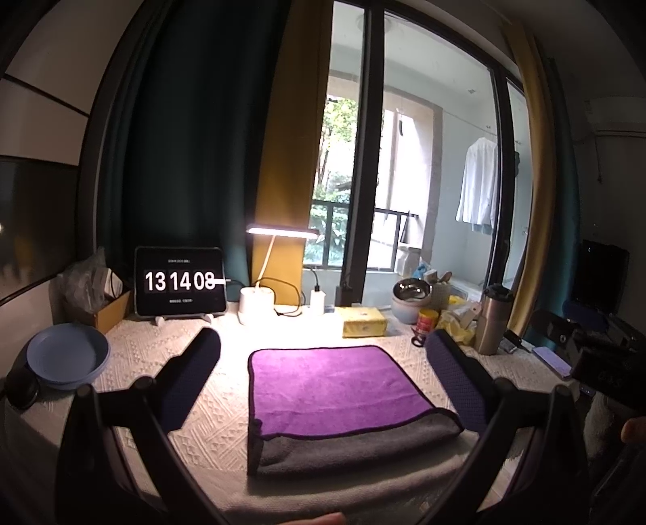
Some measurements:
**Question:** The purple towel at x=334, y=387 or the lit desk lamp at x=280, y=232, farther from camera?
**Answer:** lit desk lamp

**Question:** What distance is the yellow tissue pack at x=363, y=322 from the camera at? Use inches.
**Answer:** 23.4

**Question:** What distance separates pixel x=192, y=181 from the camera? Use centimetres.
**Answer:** 56.9

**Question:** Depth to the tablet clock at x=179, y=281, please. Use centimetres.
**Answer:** 56.0

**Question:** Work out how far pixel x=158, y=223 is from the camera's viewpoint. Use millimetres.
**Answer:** 566

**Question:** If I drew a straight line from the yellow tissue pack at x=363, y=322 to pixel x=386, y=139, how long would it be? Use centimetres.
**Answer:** 253.4

